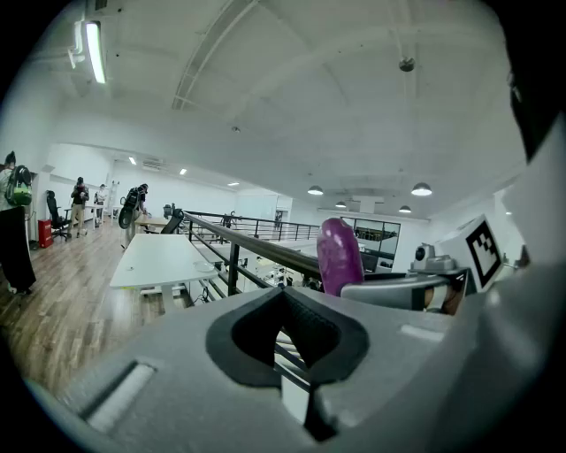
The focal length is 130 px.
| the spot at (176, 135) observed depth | 2.28 m. |
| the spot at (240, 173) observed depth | 3.88 m. |
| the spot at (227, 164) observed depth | 3.47 m. |
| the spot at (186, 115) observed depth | 2.20 m. |
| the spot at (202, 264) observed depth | 0.81 m. |
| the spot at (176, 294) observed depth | 1.39 m. |
